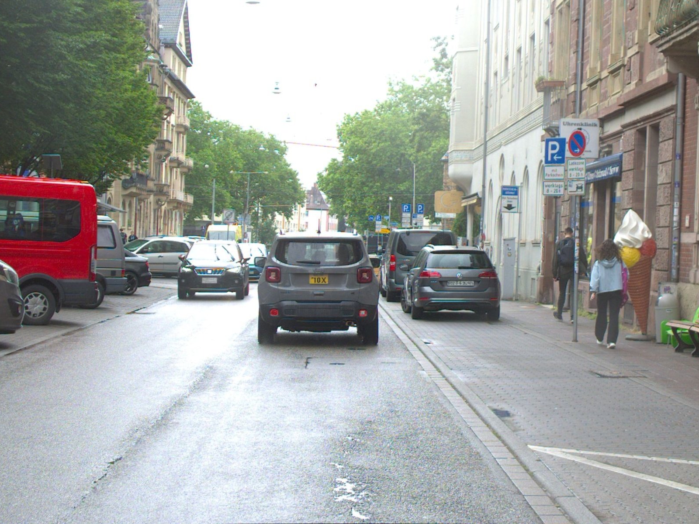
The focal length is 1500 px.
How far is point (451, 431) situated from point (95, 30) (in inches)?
1044

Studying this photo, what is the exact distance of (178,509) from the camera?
8.49 metres

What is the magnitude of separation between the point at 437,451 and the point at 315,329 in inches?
437

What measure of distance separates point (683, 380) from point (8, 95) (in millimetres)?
25313

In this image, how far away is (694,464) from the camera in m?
10.3

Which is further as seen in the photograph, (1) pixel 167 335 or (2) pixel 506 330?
(2) pixel 506 330

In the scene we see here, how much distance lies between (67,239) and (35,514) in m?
17.3

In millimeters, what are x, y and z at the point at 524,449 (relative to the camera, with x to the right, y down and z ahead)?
(1290, 1365, 11013)

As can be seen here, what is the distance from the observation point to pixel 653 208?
87.8 feet

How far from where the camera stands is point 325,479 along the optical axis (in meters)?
9.60

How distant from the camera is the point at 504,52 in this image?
2086 inches

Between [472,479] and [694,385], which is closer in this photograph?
[472,479]

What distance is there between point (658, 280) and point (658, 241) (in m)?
0.62

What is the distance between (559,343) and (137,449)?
12.1 m

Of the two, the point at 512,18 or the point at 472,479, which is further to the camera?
the point at 512,18

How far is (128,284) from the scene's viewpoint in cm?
3185

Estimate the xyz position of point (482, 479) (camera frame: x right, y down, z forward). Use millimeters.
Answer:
(859, 1388, 9638)

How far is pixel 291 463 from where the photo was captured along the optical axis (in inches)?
402

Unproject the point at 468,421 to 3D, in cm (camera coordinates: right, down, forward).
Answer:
(101, 134, 1271)

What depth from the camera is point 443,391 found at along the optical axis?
602 inches

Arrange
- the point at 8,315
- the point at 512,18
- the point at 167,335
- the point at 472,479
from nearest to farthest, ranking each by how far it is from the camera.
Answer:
the point at 472,479 < the point at 8,315 < the point at 167,335 < the point at 512,18

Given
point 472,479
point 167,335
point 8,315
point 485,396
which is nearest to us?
point 472,479

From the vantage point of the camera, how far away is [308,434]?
11648mm
